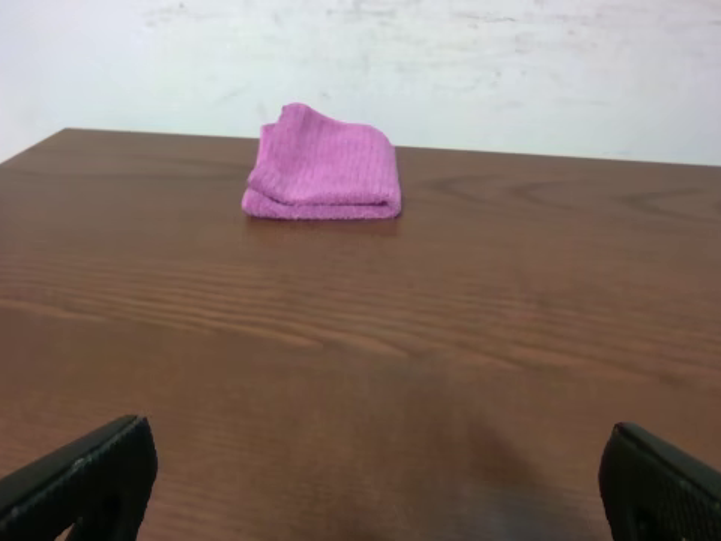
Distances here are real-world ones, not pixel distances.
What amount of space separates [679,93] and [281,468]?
23.13 inches

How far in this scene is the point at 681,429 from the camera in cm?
27.5

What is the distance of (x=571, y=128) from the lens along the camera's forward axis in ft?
1.95

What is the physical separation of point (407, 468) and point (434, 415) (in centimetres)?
3.9

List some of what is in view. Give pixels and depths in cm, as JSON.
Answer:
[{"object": "cloth", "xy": [323, 170], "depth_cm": 49.6}]

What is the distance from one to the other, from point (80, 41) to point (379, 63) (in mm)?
403

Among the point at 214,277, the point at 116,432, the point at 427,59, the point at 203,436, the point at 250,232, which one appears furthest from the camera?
the point at 427,59

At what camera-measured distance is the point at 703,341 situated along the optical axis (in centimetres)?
33.0

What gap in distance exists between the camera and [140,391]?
310 mm

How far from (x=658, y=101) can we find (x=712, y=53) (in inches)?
2.63

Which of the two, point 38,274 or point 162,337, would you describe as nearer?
point 162,337

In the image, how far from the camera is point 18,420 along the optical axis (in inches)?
11.62

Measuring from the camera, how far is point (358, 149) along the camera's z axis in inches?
19.92

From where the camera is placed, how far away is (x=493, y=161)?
575 mm

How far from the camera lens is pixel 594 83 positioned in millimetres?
560

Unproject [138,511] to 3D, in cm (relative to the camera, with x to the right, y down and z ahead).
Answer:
(-4.2, 4.6, 9.3)

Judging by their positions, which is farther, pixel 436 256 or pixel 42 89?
pixel 42 89

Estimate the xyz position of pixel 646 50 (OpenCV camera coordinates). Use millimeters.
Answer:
(319, -245, 530)
